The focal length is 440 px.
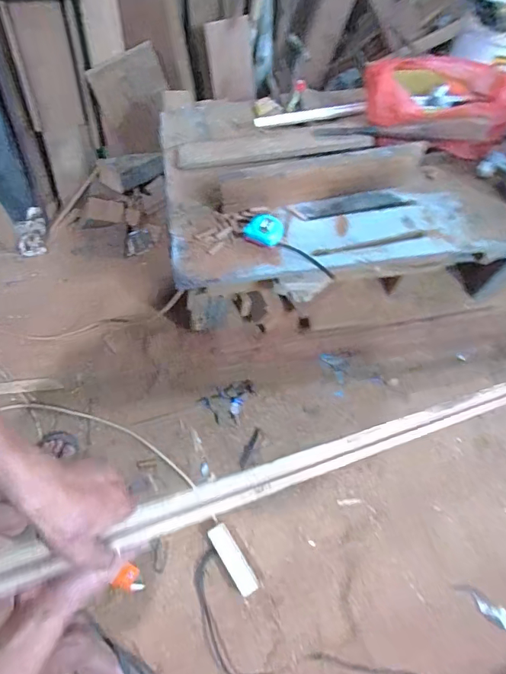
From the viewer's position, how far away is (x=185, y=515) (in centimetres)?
55.8

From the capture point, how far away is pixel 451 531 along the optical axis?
3.961 ft

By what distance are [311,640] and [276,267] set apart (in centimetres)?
87.6

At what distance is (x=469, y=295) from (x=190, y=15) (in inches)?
51.60

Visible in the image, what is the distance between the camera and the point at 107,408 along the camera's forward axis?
131.2 cm

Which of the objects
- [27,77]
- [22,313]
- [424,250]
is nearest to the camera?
[424,250]

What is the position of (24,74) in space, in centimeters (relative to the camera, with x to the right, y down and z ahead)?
(-66.6, -77.4, 113.6)

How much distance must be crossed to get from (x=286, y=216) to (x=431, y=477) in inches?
30.50

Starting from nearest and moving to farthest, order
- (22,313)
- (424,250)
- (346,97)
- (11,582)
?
(11,582)
(424,250)
(346,97)
(22,313)

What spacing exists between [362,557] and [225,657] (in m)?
0.389

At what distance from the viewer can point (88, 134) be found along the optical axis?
133.4 centimetres

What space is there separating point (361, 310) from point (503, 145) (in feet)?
1.736

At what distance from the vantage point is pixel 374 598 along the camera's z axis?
46.60 inches

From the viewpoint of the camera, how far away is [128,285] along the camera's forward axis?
140.9cm

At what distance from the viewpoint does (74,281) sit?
1.409 metres

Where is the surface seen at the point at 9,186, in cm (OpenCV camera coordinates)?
(-80.4, -51.1, 134.1)

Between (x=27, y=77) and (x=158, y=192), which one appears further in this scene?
(x=158, y=192)

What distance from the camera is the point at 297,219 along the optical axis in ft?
3.040

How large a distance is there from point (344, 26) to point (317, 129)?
66.5 centimetres

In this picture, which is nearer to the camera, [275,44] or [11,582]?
[11,582]

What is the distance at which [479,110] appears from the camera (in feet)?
2.914

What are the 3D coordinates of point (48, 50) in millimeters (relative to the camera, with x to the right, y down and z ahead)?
(-571, -806, 1081)
